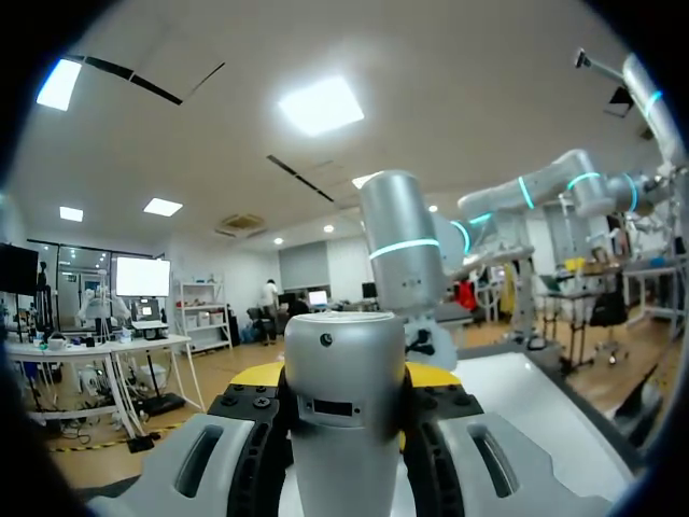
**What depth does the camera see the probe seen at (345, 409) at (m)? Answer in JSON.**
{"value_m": 0.07}

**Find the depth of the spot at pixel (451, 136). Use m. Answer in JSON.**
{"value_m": 2.21}

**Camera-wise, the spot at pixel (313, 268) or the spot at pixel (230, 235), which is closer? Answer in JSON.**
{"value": "spot at pixel (230, 235)"}

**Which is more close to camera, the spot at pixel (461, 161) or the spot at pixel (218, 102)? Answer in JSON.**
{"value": "spot at pixel (218, 102)"}

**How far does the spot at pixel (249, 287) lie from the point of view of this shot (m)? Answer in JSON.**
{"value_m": 5.24}

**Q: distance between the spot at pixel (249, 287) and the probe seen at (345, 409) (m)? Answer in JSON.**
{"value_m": 5.75}

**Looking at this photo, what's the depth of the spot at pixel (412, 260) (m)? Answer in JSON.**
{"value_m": 0.27}

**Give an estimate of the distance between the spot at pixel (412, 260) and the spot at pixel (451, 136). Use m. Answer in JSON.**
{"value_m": 2.74}

